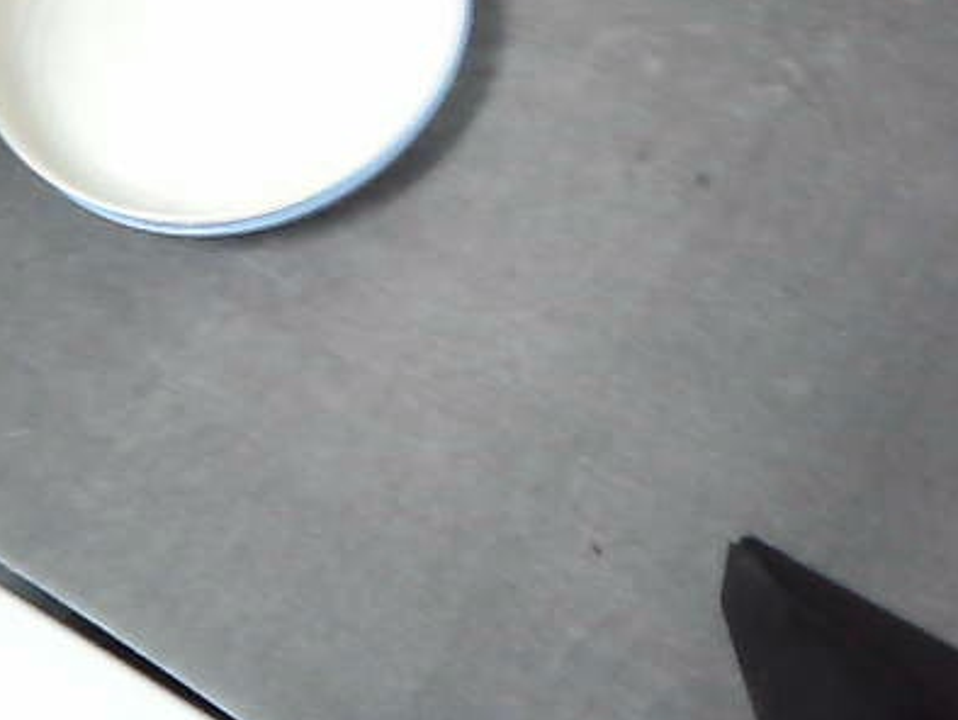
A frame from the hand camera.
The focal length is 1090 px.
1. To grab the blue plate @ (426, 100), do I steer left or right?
right
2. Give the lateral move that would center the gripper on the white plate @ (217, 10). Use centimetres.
4.5 cm to the left
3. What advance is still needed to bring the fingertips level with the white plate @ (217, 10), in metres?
0.389 m
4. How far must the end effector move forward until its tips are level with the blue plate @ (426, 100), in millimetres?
318 mm
